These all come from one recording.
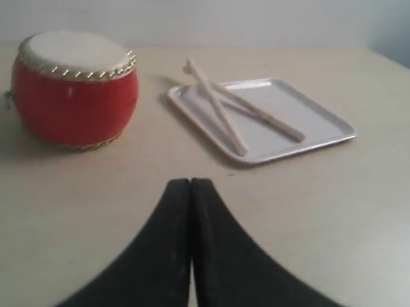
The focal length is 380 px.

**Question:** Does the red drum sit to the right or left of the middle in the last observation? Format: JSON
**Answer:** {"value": "left"}

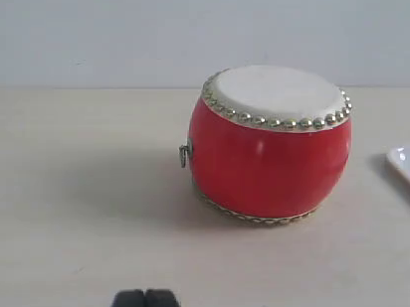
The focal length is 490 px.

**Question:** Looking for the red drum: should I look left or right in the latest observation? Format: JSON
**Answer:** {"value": "right"}

